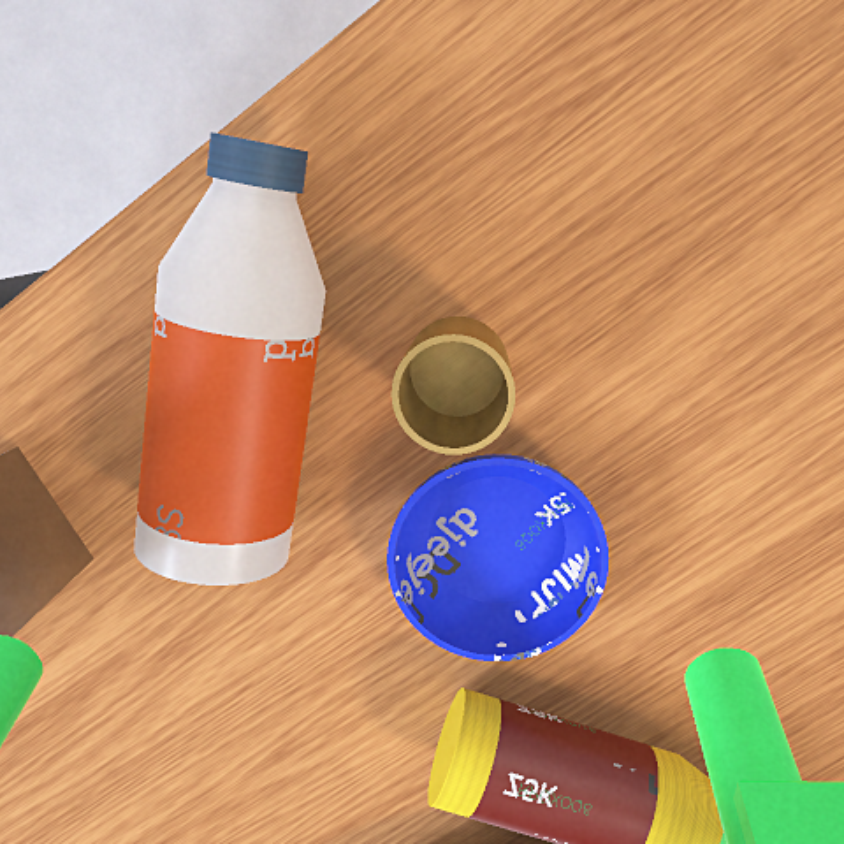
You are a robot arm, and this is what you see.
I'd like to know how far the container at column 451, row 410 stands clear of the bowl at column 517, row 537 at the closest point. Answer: approx. 10 millimeters
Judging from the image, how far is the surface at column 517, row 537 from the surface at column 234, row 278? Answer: approx. 145 millimeters
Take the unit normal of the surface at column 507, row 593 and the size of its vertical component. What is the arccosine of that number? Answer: approx. 1°
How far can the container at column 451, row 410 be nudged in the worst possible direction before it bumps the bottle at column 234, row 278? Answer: approx. 28 millimeters
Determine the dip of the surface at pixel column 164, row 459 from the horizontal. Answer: approx. 29°
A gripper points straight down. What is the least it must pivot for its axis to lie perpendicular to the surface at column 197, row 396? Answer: approx. 7°
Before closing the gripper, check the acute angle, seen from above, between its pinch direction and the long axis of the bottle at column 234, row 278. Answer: approx. 80°
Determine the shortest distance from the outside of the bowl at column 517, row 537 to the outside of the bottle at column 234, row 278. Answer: approx. 35 millimeters
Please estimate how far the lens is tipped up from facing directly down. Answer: approx. 16°
